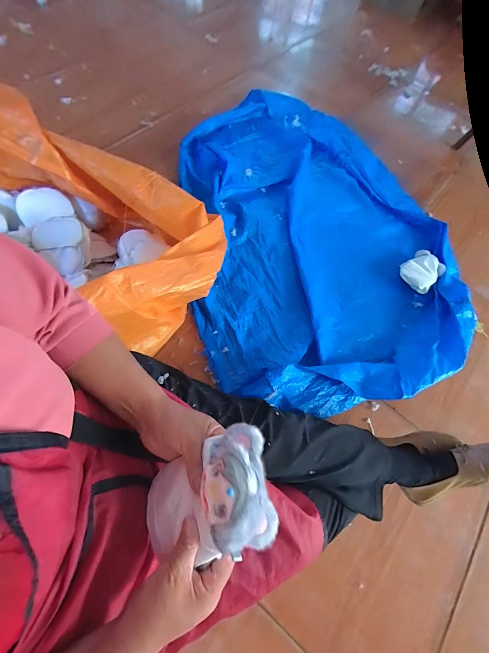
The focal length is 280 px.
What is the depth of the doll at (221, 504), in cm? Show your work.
Edge pixels: (237, 423), (236, 561)
Actual span ≈ 15.8 cm
Span in pixels = √((237 − 236)² + (561 − 423)²) = 138 px
Distance = focal length × actual span ÷ span in pixels = 280 × 15.8 ÷ 138 = 32.1 cm
